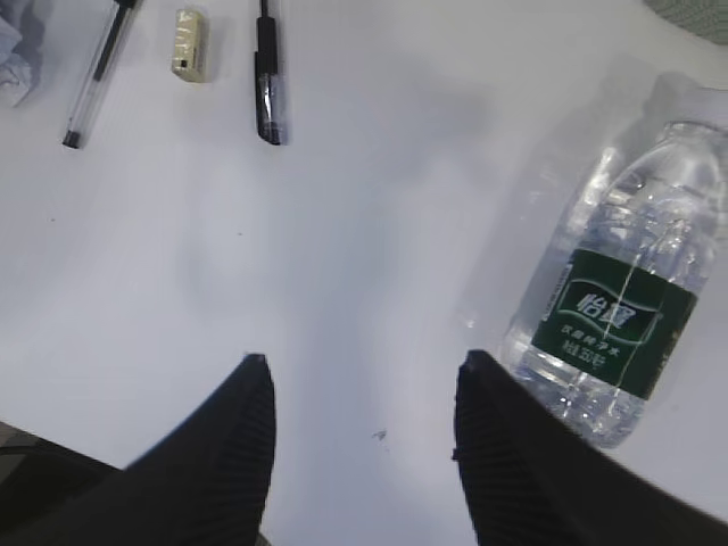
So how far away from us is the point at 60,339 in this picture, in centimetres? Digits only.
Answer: 31.8
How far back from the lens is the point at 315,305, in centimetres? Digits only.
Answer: 31.5
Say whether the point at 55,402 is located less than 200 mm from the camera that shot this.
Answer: no
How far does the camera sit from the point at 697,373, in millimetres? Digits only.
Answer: 311
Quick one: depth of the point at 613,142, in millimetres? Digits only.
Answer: 309
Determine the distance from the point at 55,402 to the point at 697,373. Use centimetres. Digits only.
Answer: 36.0
